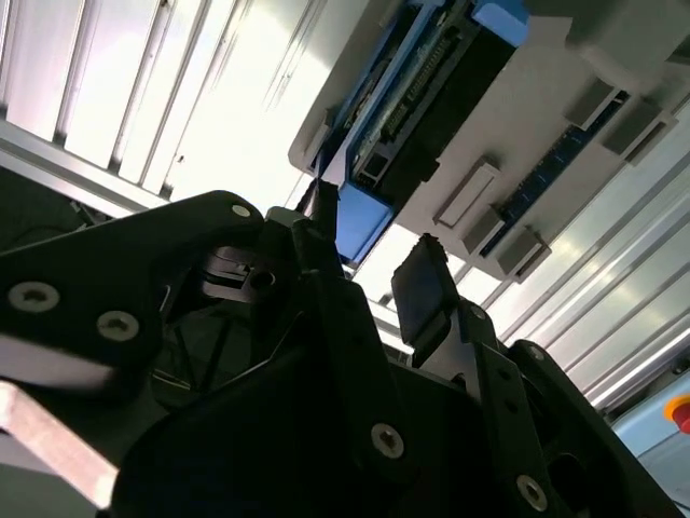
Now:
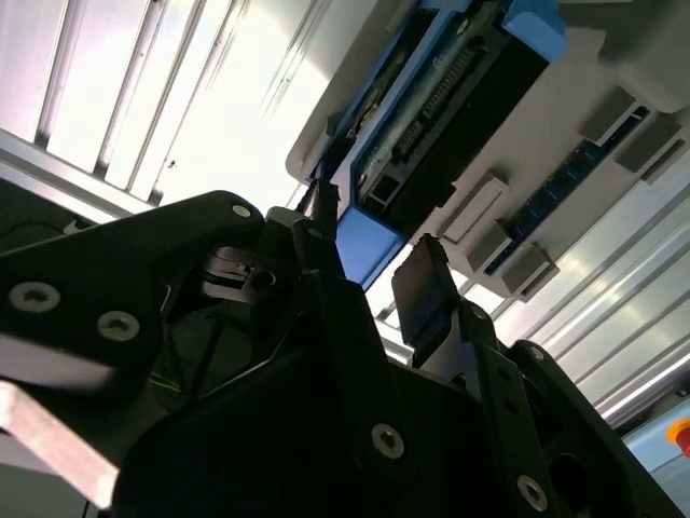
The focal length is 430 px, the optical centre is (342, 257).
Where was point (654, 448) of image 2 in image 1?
[652, 425]
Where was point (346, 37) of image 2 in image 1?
[342, 34]
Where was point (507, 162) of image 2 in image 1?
[497, 148]
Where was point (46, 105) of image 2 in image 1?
[64, 106]
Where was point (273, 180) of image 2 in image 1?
[275, 174]
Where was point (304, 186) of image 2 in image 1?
[306, 176]
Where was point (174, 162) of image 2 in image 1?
[182, 157]
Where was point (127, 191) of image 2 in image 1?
[140, 185]
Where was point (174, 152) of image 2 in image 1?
[182, 148]
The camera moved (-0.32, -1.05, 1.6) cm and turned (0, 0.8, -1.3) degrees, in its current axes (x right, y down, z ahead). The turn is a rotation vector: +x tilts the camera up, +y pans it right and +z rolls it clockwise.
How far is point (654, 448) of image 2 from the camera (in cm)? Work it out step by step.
Same point in image 1: (652, 425)
Lens distortion: small
Without the rotation = (652, 425) rotated by (0, -0.8, 1.3) degrees = (639, 430)
Parallax in y = 430 - 448 = -18 px
Pixels from centre = 430 - 257 = 173 px
Depth = (focal length * move down - pixels from centre * move ahead) / parallax = (430 * (-1.05) - 173 * 1.6) / (-18) = (-451.5 - 276.8) / (-18) = -728.3 / (-18) = 40.5 cm
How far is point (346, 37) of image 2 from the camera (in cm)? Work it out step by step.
Same point in image 1: (342, 34)
Lens distortion: small
Without the rotation = (342, 34) rotated by (0, -0.8, 1.3) degrees = (341, 34)
Parallax in x = 341 - 346 = -5 px, too small to triangulate
Estimated depth ≈ 25.2 cm
